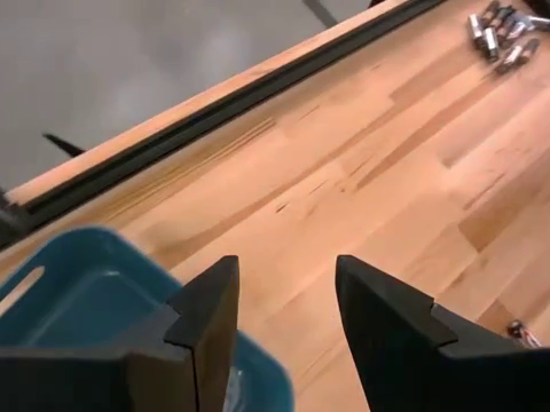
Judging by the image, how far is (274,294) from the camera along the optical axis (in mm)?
346

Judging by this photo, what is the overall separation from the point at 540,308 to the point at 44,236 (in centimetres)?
50.3

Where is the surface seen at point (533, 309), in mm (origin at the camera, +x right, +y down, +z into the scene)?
(276, 111, 405)

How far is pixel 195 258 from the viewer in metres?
0.340

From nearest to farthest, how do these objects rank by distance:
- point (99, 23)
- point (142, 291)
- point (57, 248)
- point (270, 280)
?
1. point (57, 248)
2. point (142, 291)
3. point (270, 280)
4. point (99, 23)

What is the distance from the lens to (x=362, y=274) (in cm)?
9.2

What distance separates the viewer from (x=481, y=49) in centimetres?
52.1

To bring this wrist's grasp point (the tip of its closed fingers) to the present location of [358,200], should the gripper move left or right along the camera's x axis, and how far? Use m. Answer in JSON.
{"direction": "right", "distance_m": 0.083}

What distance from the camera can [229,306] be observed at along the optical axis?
8.5cm

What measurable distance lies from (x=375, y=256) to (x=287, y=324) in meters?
0.115

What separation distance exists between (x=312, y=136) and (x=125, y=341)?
0.372 m

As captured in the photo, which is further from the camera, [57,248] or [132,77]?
[132,77]

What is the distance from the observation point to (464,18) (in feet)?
1.757

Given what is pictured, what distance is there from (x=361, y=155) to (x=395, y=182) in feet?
0.160

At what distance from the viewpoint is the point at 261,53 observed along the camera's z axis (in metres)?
1.530

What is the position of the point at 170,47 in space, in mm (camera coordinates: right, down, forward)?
(-413, -623, 1441)

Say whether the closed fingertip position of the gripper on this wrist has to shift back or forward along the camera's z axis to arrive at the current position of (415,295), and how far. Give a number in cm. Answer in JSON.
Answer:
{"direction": "back", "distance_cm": 3.1}

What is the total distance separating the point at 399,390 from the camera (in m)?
0.071

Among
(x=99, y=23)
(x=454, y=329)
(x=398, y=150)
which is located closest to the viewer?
(x=454, y=329)

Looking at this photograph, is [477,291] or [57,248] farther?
[477,291]

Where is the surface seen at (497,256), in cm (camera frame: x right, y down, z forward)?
(24.5, 5.6, 41.7)

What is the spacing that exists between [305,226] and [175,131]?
160 millimetres

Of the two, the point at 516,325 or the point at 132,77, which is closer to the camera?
the point at 516,325

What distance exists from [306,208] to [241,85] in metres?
0.151

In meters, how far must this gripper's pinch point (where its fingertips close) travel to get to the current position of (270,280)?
0.245

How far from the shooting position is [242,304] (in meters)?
0.336

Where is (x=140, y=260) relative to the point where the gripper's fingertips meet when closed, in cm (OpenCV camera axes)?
(-10.4, 2.0, 15.8)
